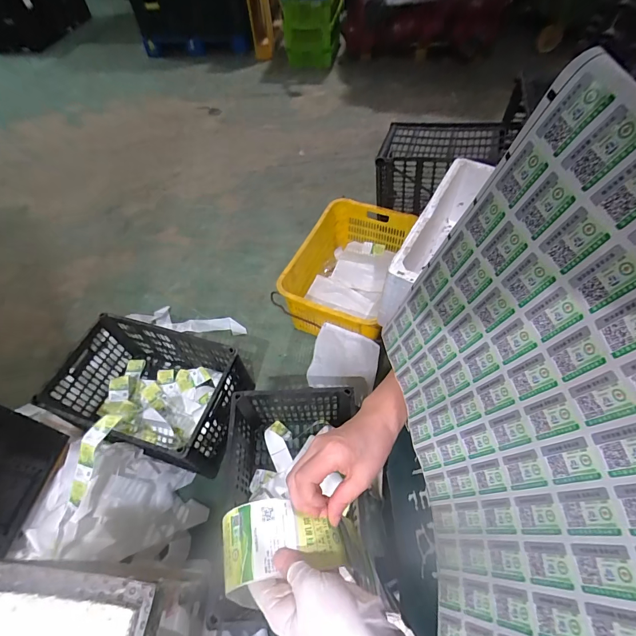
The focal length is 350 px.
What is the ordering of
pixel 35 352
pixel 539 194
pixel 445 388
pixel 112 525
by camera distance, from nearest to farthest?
pixel 539 194
pixel 445 388
pixel 112 525
pixel 35 352

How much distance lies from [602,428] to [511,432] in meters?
0.050

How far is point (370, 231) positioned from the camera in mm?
1631

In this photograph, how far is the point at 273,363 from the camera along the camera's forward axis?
1428 mm

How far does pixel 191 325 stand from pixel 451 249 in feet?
4.864

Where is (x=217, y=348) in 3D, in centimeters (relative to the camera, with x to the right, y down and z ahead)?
(-34.0, 10.2, 120.1)

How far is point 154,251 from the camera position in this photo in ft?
5.782

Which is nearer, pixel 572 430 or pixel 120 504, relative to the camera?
pixel 572 430

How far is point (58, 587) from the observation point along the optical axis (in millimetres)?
597

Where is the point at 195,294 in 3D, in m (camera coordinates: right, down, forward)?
(-0.586, -0.111, 1.696)

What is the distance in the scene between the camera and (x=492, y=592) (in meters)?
0.189

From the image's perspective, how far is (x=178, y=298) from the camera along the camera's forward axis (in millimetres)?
1676

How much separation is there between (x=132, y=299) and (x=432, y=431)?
170.9 cm

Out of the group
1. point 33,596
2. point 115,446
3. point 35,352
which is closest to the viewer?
point 33,596

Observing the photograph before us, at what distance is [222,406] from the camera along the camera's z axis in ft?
3.940

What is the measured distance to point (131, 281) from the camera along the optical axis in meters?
1.660

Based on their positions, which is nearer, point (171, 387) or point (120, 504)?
point (120, 504)

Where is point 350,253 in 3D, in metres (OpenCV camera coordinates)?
(0.148, -0.298, 1.630)

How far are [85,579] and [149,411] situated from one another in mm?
608

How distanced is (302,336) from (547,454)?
127.5 centimetres

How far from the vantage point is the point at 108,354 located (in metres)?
1.340

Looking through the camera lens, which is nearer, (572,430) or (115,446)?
(572,430)

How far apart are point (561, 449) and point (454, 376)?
7.8 cm
